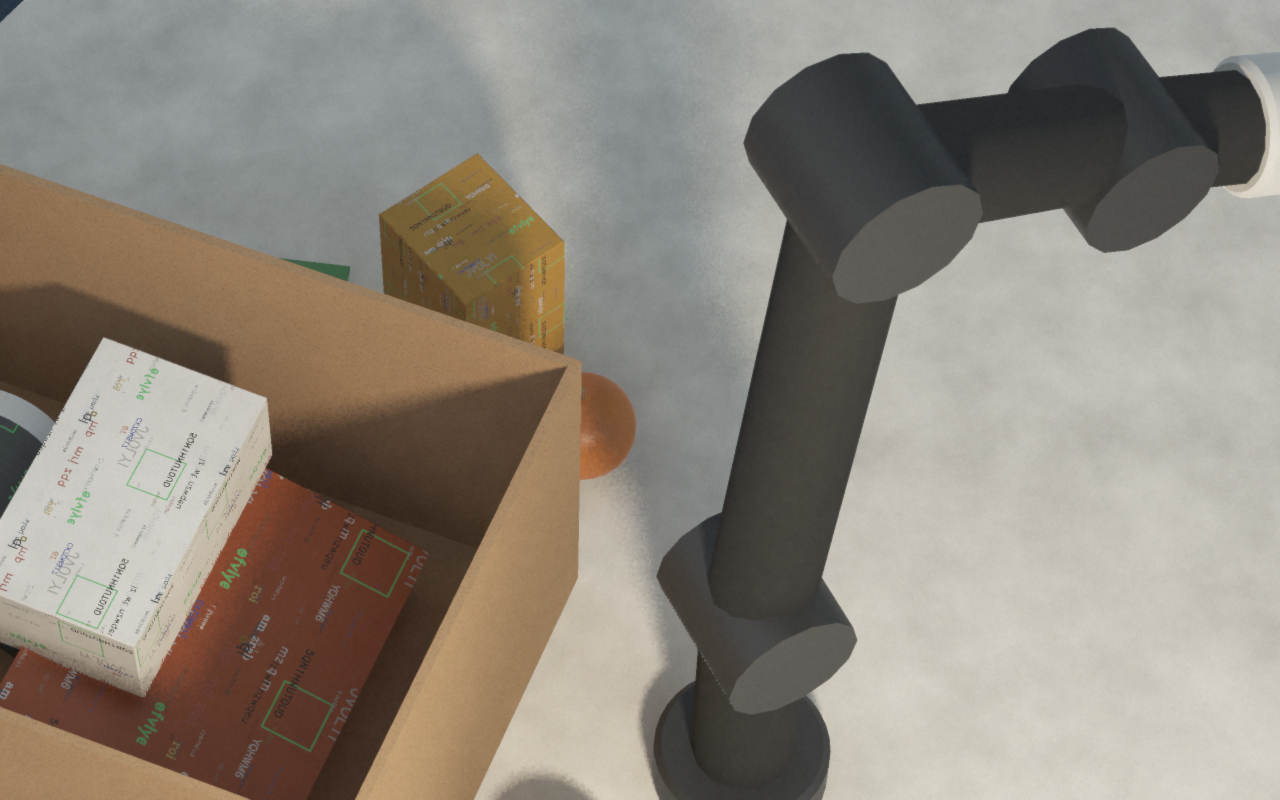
Measured in 3D, the distance from the spot at 204,62 to the box at 477,255 is 0.33 m.
When the spot at 423,394 and the spot at 204,62 are compared by camera distance, the farther is the spot at 204,62.
The estimated depth of the box at 477,255 from the camera is 1.97 m.
The straight-line distance between the spot at 238,684 and the spot at 355,609 is 0.08 m.
The straight-line distance between the spot at 868,269 and the spot at 1268,727 is 0.58 m.
Of the spot at 868,269 and the spot at 238,684, the one farther from the camera is the spot at 238,684.
In camera coordinates, the spot at 355,609 has a depth of 1.92 m.
The estimated depth of the spot at 1268,727 from the camera is 1.96 m.
